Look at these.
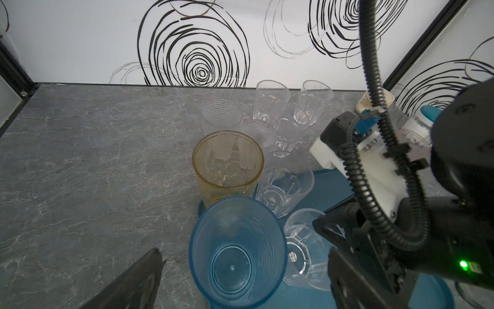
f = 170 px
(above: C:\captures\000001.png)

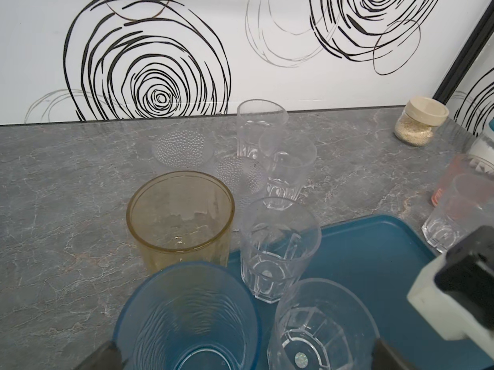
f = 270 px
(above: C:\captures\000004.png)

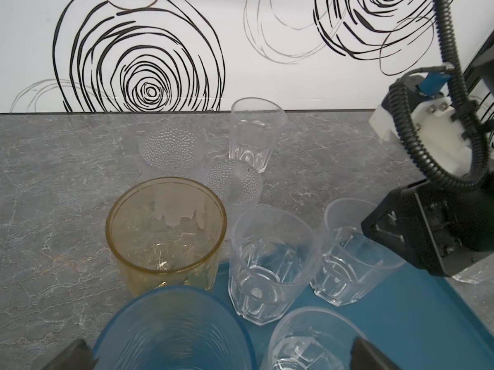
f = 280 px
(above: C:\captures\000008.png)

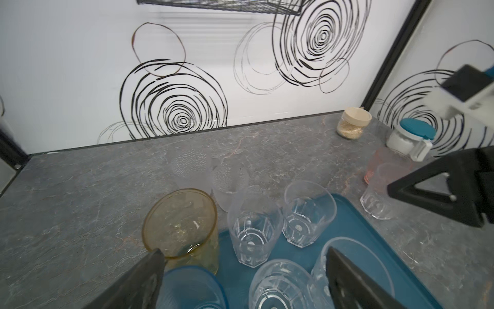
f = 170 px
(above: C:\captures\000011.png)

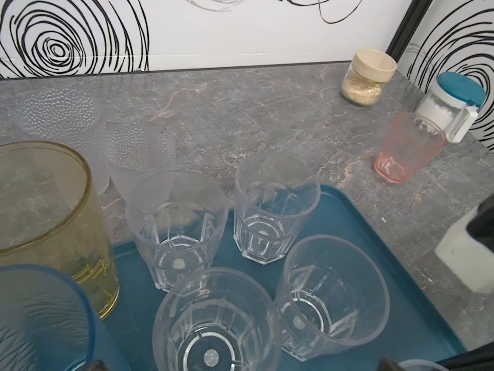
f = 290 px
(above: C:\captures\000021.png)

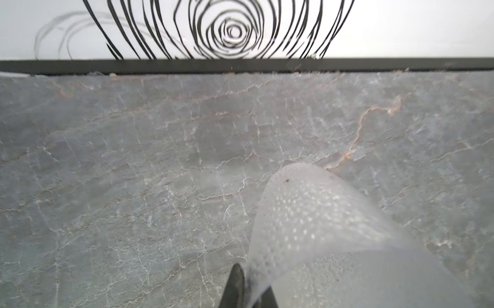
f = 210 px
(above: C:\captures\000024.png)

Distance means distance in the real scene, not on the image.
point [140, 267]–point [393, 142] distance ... 12.9 inches
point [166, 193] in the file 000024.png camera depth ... 9.1 inches
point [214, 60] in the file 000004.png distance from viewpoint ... 22.3 inches
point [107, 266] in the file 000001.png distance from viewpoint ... 9.3 inches
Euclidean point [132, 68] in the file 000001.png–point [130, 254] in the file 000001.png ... 18.0 inches
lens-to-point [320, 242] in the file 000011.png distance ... 13.1 inches
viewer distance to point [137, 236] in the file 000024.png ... 8.5 inches
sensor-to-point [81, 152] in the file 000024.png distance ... 9.2 inches
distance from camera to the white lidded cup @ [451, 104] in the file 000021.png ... 20.4 inches
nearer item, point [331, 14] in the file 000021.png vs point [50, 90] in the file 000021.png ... Point [50, 90] in the file 000021.png
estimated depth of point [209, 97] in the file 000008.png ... 23.4 inches
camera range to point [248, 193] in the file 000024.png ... 9.5 inches
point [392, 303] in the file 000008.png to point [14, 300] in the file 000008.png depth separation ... 3.2 inches
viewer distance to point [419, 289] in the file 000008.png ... 14.3 inches
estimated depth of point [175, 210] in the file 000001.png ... 11.7 inches
